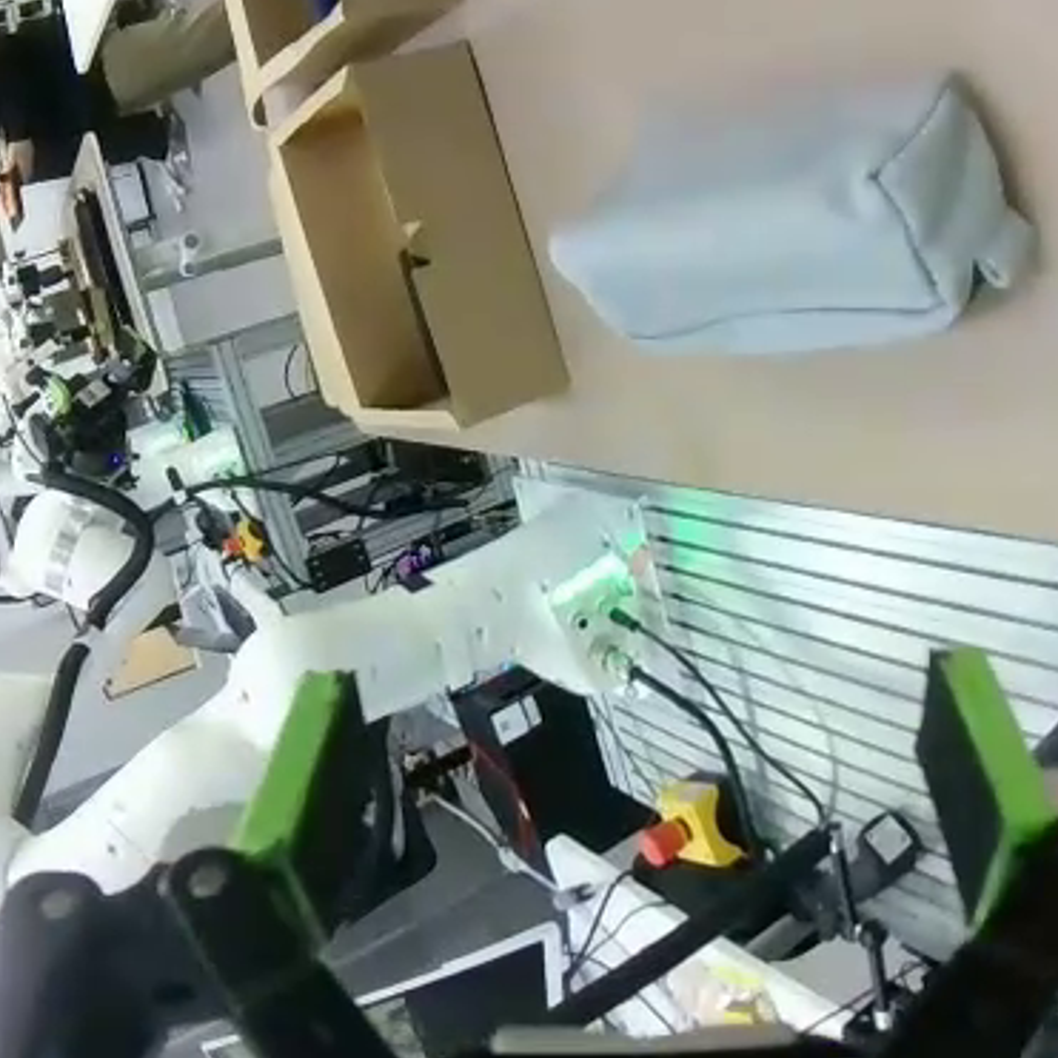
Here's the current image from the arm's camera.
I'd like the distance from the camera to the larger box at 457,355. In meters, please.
About 0.635 meters
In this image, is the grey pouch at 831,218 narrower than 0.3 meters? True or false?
True
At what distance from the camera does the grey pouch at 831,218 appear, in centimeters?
About 34.9 centimeters
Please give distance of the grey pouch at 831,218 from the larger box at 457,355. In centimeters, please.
About 33.3 centimeters
